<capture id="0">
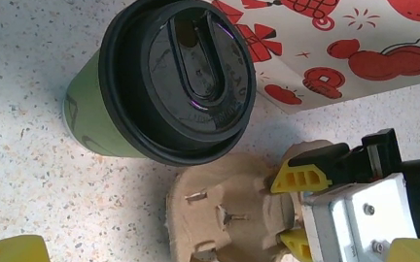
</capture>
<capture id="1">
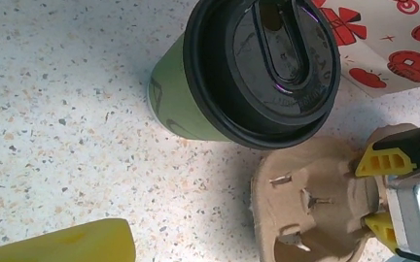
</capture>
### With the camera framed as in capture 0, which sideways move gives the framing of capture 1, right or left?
Left

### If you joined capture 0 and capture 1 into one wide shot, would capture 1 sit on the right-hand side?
No

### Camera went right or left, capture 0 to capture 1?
Left

